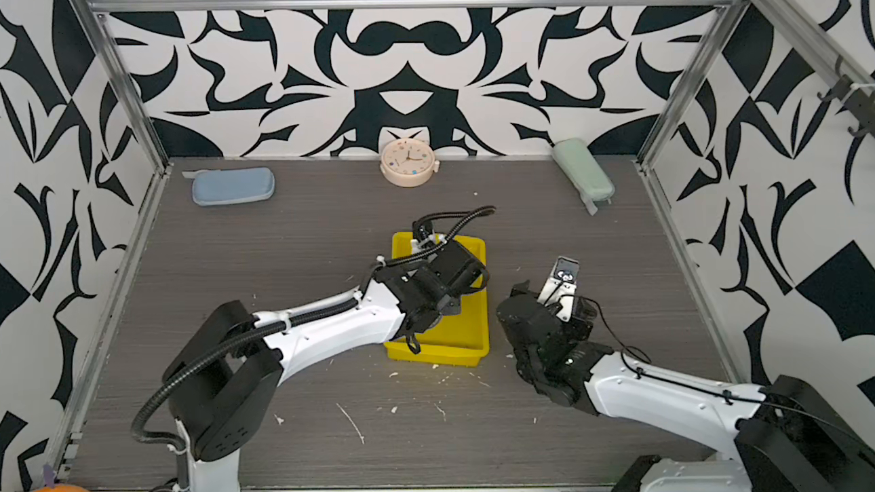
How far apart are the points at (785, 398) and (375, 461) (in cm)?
56.0
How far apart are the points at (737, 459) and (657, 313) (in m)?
0.54
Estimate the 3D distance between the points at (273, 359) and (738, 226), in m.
0.92
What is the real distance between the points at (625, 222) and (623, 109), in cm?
27.2
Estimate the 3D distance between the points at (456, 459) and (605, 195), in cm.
65.4
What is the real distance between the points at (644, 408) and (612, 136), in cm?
82.4
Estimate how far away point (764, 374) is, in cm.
90.5
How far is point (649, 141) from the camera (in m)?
1.23
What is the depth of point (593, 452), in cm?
82.2
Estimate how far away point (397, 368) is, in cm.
91.1
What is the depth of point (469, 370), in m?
0.90
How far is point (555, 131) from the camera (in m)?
1.23
